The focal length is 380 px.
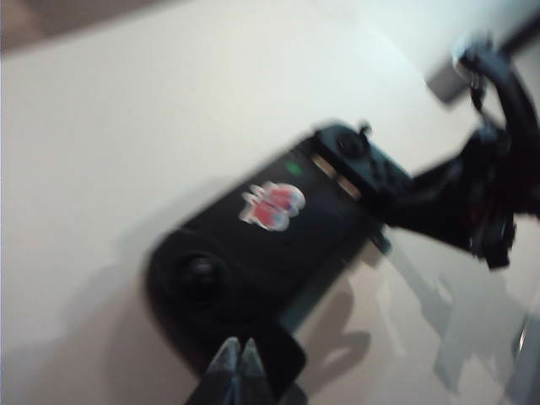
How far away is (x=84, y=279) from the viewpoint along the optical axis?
22.0cm

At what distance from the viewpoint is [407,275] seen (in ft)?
1.074

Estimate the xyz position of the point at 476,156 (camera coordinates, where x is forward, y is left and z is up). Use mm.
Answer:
(271, -140, 33)

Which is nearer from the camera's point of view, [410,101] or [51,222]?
[51,222]

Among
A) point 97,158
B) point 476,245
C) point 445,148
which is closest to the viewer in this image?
point 476,245

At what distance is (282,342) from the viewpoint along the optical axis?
20.9 centimetres

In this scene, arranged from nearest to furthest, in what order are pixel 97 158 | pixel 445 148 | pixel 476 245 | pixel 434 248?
pixel 476 245, pixel 97 158, pixel 434 248, pixel 445 148

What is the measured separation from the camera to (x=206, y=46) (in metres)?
0.346

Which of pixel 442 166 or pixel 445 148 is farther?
pixel 445 148

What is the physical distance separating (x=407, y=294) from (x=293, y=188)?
0.135 meters

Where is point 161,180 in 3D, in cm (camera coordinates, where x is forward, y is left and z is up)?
(26.8, 8.1, 1.6)

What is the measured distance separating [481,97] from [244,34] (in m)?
0.229

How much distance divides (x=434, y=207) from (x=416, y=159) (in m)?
0.163

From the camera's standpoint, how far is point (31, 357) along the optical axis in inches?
7.63

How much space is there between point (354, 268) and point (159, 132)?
18.4 centimetres

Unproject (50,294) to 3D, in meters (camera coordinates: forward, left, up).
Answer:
(0.209, 0.123, -0.050)

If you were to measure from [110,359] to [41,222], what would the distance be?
88 millimetres

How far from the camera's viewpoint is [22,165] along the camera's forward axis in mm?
233

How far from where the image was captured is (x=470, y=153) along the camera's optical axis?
0.277 m

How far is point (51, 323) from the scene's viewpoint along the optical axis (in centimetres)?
20.4

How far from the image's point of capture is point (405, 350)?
29.2 cm

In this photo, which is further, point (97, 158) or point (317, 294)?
point (317, 294)

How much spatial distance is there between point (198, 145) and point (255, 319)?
0.480 feet
